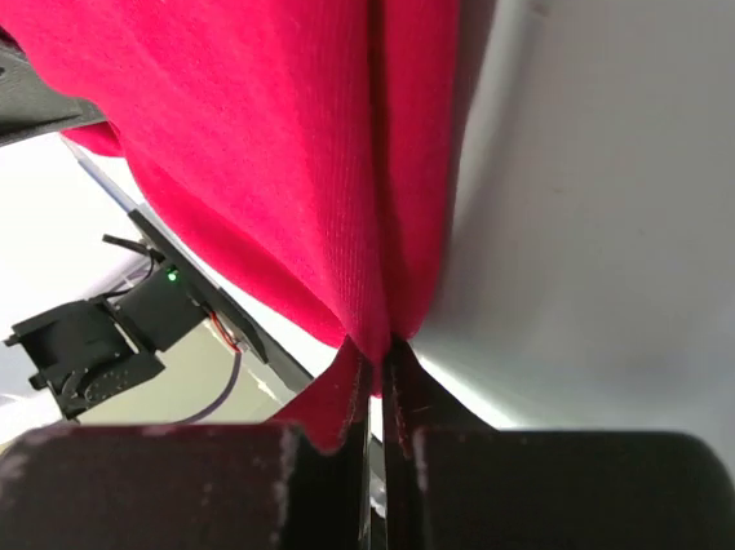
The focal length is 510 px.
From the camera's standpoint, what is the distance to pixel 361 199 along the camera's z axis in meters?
0.100

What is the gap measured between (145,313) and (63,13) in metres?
0.345

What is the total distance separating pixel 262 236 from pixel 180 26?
0.208 feet

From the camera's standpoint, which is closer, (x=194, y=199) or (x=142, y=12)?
(x=142, y=12)

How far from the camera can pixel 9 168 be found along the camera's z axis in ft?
2.011

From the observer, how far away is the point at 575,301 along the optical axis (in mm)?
78

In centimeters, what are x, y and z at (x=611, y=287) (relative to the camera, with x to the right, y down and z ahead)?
(3.4, 0.2, 7.0)

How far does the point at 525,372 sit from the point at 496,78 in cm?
6.7

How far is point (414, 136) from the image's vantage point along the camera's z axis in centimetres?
8.3

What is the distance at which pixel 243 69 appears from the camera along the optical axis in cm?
9.9

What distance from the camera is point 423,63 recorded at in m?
0.071

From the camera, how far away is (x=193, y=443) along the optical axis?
0.109ft

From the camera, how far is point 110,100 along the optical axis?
0.157 meters

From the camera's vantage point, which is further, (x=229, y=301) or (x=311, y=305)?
(x=229, y=301)

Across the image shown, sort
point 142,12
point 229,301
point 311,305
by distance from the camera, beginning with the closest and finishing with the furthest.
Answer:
point 142,12 → point 311,305 → point 229,301

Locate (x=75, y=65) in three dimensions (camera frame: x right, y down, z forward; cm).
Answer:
(-8.8, -6.4, 15.4)

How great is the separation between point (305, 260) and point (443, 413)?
7.4 cm

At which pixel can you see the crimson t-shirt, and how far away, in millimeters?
(224,115), 120 millimeters
